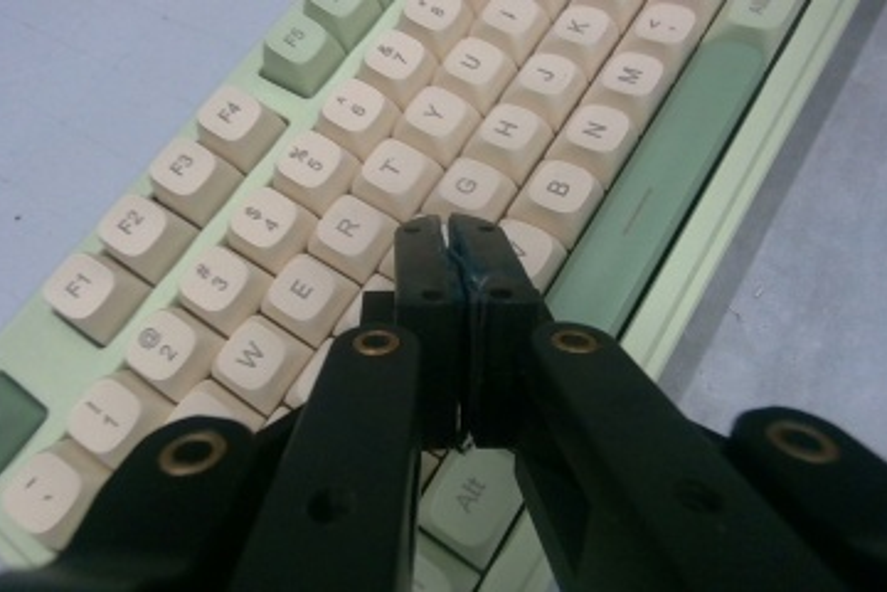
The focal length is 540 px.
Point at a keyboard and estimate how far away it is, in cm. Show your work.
Position in the image: (264, 196)
Opposite edges: (1, 334), (811, 85)
Size in pixels = √((811 - 1)² + (334 - 85)²) = 847 px
True size ≈ 21.7 cm
Distance = focal length · true size / size in pixels = 540 · 21.7 / 847 = 13.8 cm
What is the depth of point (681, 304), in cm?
12.0
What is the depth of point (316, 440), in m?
0.060
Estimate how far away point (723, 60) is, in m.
0.133
